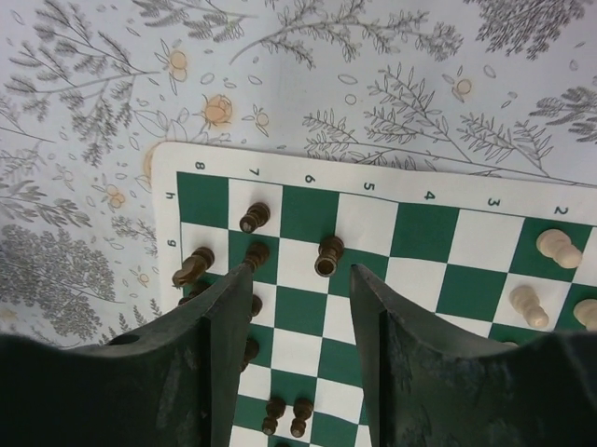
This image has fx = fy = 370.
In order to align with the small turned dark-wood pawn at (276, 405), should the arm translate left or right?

Left

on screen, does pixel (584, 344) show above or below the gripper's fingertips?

Below

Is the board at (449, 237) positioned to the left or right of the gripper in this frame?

Right

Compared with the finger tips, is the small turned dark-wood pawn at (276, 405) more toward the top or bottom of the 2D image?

Bottom

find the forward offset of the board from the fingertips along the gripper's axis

Approximately 6 cm

